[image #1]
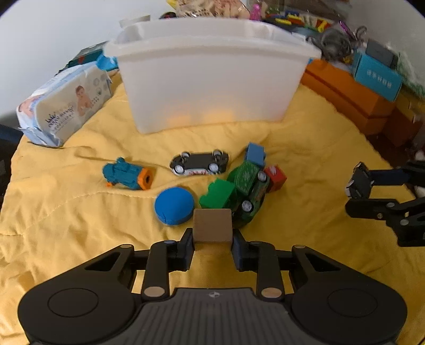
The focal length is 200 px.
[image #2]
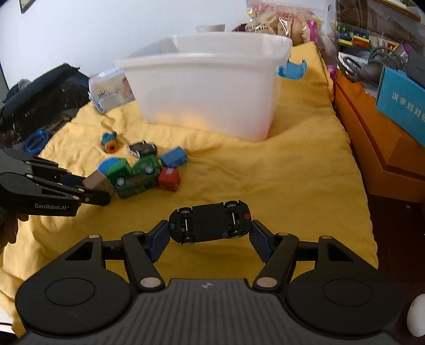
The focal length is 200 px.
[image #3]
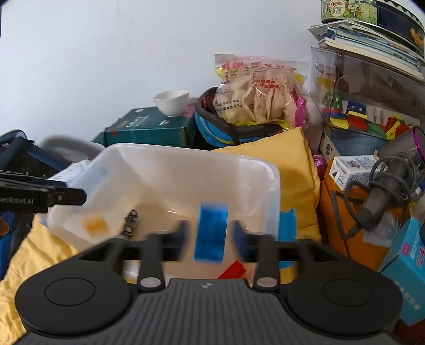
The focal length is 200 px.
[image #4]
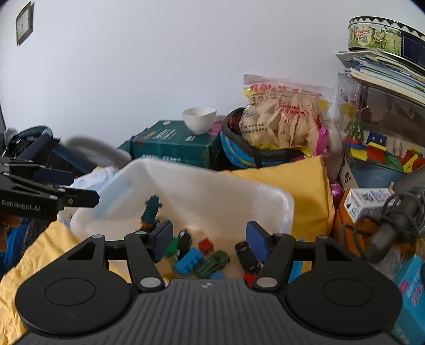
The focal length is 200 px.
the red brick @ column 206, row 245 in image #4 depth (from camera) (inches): 13.0
